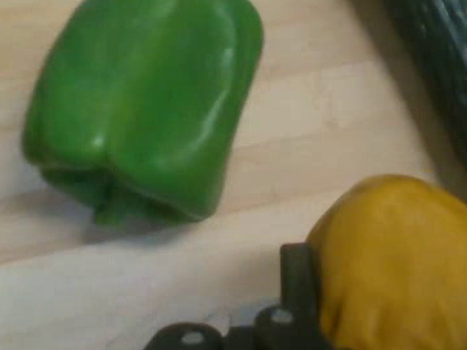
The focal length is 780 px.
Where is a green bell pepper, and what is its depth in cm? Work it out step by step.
Location: (147, 89)
Edges: (44, 65), (238, 121)
Size in the image = sqrt((238 - 44)^2 + (121 - 65)^2) = 202 px
Actual size ≈ 6.2 cm
Depth = focal length * actual size / size in the image = 780 * 6.2 / 202 = 23.9 cm
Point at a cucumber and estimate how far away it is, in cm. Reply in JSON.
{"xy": [453, 36], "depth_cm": 27.7}
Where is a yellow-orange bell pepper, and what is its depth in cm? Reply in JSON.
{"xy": [414, 282], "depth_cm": 16.6}
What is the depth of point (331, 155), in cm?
30.0
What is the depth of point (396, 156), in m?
0.302
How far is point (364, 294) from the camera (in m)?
0.165
